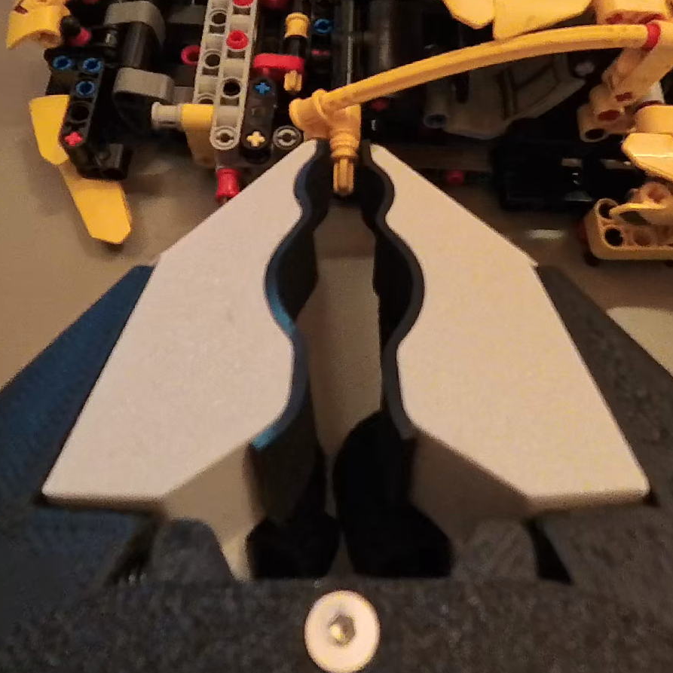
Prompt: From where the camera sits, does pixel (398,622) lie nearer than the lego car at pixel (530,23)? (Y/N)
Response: Y

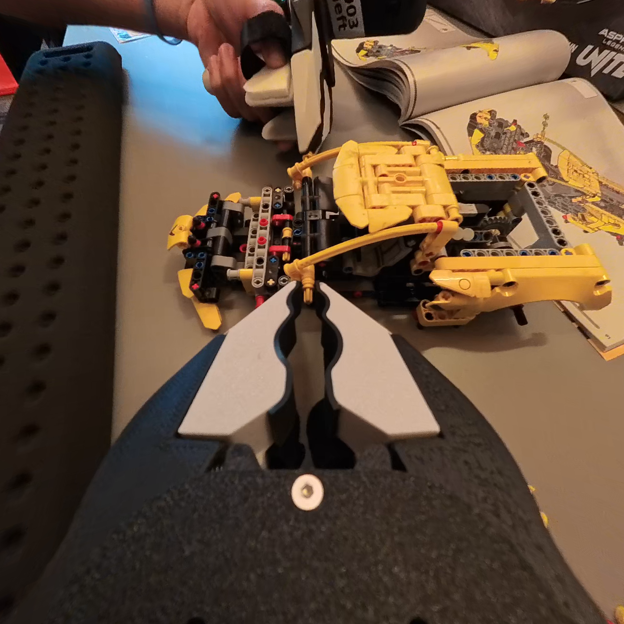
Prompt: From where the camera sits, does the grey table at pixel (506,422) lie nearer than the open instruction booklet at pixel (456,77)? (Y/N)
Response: Y

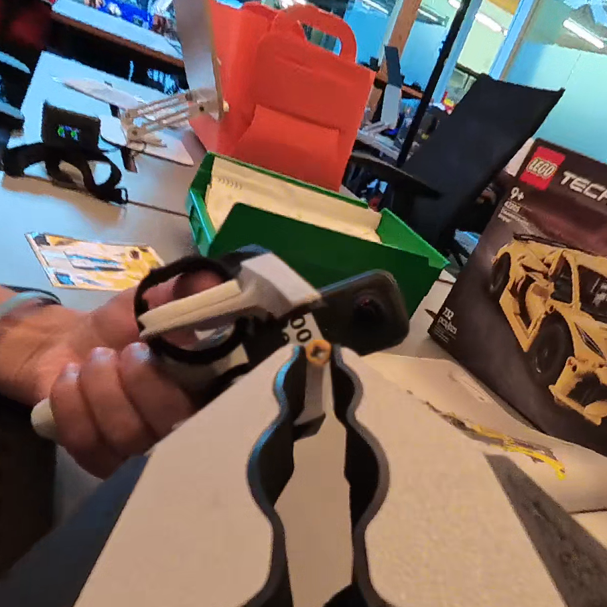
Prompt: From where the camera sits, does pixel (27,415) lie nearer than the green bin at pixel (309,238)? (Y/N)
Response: Y

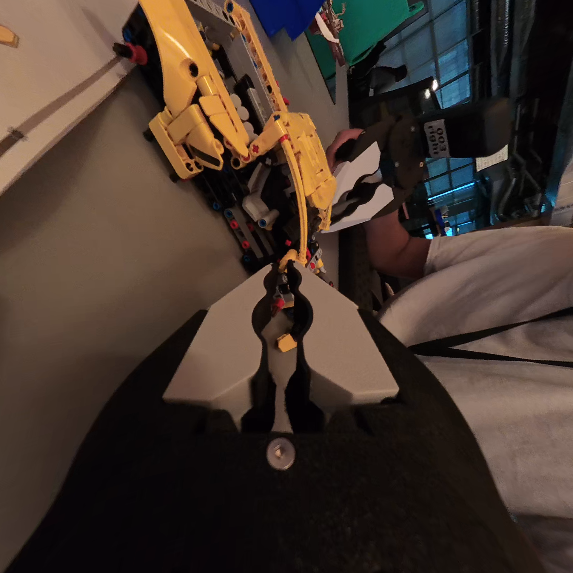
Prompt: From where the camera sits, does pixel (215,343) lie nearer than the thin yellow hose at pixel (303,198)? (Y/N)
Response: Y

